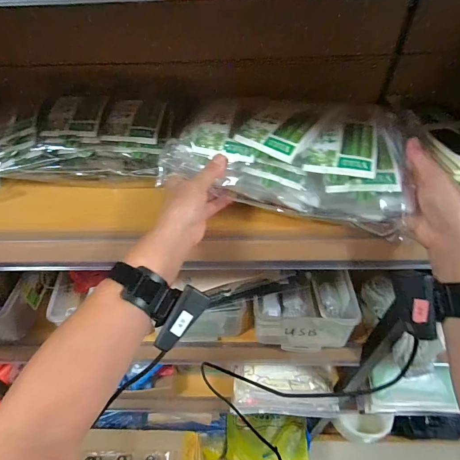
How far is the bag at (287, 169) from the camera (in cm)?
42.6
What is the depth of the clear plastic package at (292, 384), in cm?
86.2
